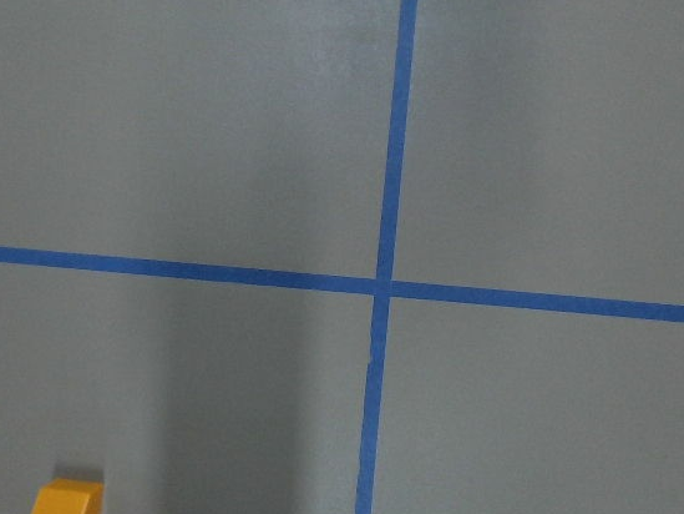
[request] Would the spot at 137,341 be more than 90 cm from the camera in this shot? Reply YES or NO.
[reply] NO
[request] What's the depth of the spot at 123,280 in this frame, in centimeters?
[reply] 35.7 cm
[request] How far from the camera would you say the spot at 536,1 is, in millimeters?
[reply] 358 mm
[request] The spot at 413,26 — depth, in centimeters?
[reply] 35.9 cm
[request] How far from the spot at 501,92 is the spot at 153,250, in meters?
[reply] 0.235 m
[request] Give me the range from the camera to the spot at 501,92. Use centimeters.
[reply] 35.6 cm
